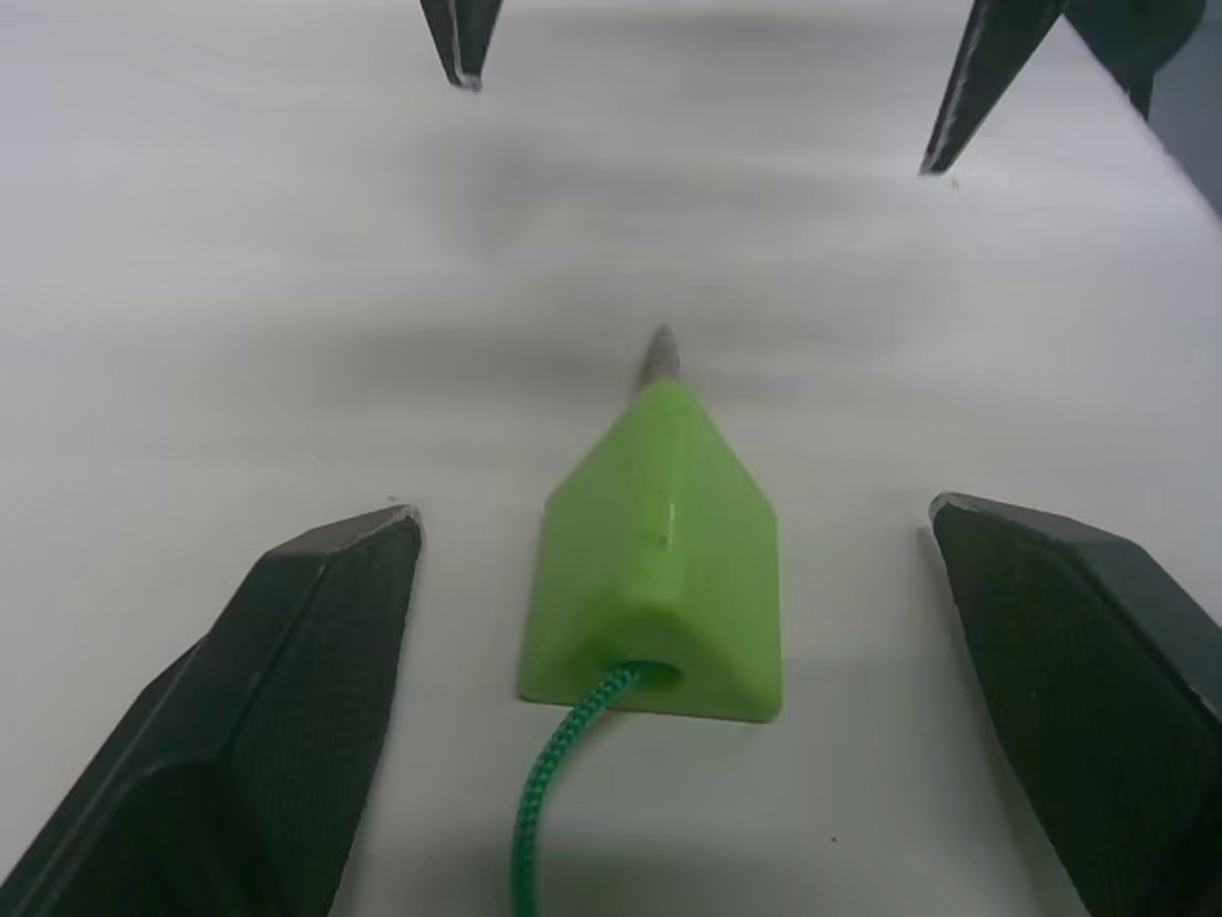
I need the width of the light green triangular block. A rough figure will do. Don't use digits. -> three centimetres
Camera-to-light green triangular block range? A rough figure will do. Don't use digits. -> seven centimetres
